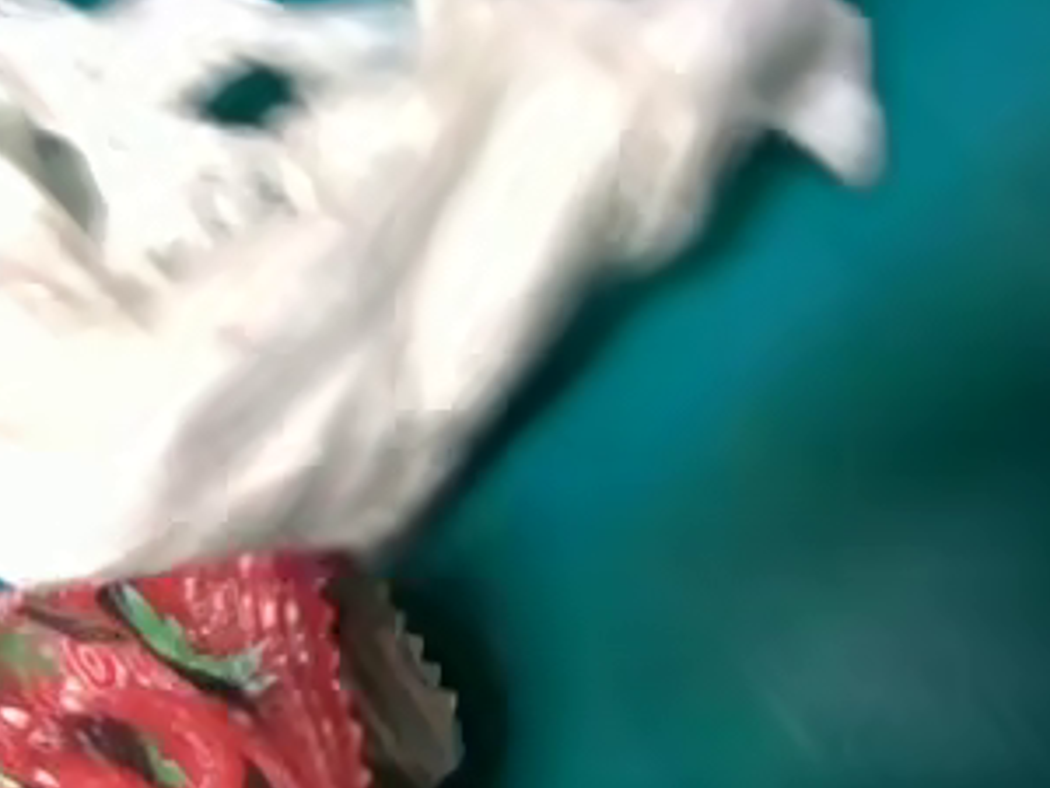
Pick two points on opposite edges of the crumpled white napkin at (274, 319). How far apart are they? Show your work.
Physical size ≈ 4.9 cm
Edge pixels: (274, 1), (274, 548)
Apparent size = 548 - 1 = 547 px
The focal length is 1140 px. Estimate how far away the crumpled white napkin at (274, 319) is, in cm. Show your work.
Depth = focal length * physical size / apparent size = 1140 * 4.9 / 547 = 10.2 cm
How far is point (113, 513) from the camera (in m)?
0.10
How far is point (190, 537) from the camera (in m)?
0.10
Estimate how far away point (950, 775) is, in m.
0.09
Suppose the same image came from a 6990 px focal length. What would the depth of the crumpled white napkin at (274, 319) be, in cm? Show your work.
Depth = focal length * physical size / apparent size = 6990 * 4.9 / 547 = 62.6 cm
